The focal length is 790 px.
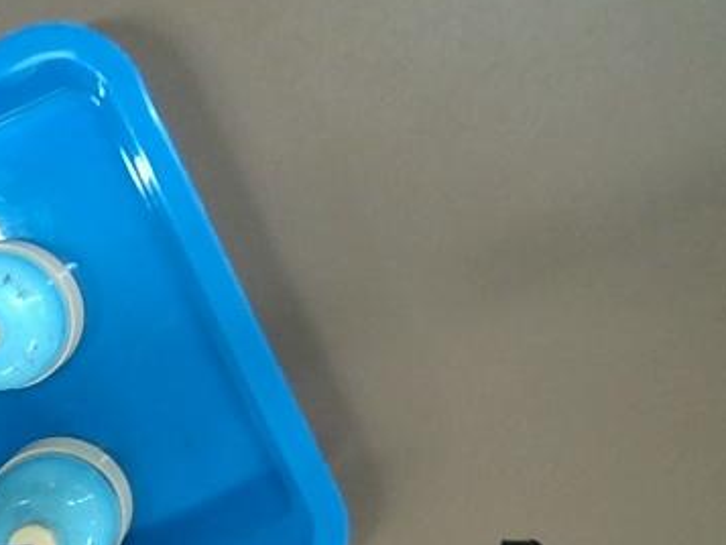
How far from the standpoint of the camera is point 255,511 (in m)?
0.360

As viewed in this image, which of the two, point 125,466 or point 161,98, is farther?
point 125,466

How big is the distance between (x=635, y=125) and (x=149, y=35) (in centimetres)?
21.3

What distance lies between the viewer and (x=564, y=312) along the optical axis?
1.177 ft

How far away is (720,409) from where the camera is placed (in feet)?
1.213

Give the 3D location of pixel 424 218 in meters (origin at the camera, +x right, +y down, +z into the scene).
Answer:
(0.026, -0.024, 0.348)

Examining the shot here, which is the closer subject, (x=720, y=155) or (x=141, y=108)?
(x=141, y=108)

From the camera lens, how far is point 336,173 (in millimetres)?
343

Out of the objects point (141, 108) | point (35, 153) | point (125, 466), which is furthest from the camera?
point (125, 466)

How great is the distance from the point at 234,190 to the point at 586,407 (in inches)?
7.39

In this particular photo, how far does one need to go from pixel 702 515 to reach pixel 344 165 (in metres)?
0.235

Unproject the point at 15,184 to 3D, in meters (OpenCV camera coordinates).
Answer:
(-0.152, -0.039, 0.334)

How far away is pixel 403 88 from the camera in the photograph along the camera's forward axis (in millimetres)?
339

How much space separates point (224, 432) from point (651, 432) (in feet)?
0.645

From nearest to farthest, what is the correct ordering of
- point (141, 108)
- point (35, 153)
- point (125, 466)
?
point (141, 108) < point (35, 153) < point (125, 466)

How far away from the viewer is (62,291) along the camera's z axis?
0.326m

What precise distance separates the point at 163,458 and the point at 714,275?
26.2cm

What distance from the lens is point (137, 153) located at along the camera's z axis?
31.1 cm

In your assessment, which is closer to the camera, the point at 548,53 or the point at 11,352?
the point at 11,352

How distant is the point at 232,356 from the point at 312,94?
117 millimetres

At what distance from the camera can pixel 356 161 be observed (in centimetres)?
34.3

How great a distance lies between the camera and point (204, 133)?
337 millimetres

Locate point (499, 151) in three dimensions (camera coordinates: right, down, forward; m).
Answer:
(0.059, -0.053, 0.346)
